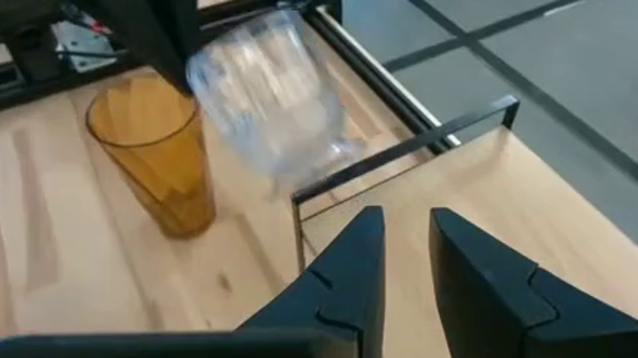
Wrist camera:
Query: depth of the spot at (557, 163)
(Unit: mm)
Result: It's 1674mm away.
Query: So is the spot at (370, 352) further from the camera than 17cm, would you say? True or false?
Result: False.
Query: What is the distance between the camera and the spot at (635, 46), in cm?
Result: The camera is 210.5cm from the spot at (635, 46).
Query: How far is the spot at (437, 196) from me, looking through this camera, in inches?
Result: Depth: 14.1in.
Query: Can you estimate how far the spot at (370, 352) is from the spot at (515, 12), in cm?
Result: 258.8cm or so.
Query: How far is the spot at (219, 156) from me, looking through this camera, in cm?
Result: Looks like 59.1cm.
